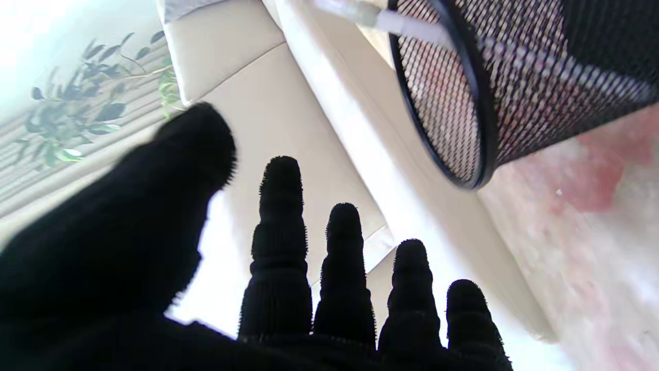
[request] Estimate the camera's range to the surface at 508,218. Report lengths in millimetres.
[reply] About 338 millimetres.
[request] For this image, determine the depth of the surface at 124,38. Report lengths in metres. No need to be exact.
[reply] Roughly 0.60 metres from the viewpoint.
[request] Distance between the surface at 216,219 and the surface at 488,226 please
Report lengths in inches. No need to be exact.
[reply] It's about 15 inches.
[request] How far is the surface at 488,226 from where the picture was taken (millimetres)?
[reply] It's 383 millimetres away.
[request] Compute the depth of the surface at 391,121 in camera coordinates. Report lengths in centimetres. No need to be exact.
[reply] Approximately 45 centimetres.
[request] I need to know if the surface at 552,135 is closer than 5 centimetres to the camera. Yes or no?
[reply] No
